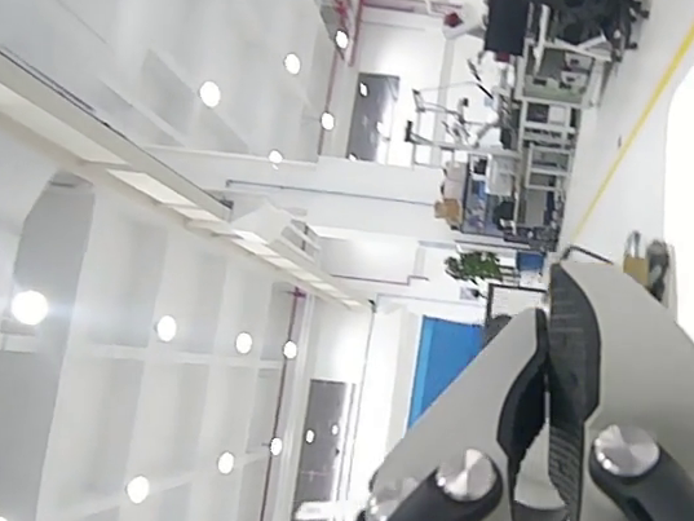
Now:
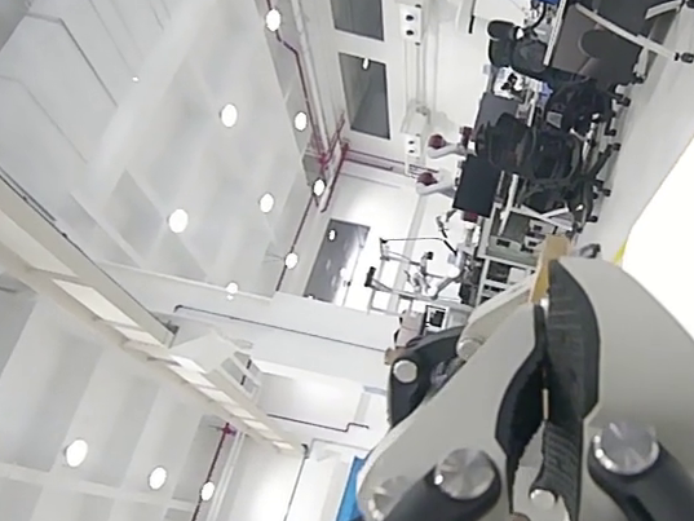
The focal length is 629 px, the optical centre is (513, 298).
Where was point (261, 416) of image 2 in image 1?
[326, 278]
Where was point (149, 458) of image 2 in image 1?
[232, 325]
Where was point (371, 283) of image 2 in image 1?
[410, 137]
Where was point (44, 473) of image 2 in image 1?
[142, 349]
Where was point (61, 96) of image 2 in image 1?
out of view
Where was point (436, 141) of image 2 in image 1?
out of view
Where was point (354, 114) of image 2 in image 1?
out of view
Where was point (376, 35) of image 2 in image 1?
out of view
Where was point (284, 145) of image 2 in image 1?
out of view
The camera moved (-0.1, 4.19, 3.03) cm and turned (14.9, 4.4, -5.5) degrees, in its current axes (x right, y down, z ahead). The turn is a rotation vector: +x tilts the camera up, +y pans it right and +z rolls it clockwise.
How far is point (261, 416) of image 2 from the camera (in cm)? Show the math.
In image 1: (326, 278)
Lens distortion: small
With the camera's turn undone = (326, 278) rotated by (-14.9, -4.4, 5.5) degrees = (262, 424)
Shift in y = 424 - 416 = 8 px, too small to triangulate
Estimated depth ≈ 552.0 cm
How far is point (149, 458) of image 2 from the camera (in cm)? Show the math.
In image 1: (232, 325)
Lens distortion: too large to triangulate
Estimated depth ≈ 519.2 cm
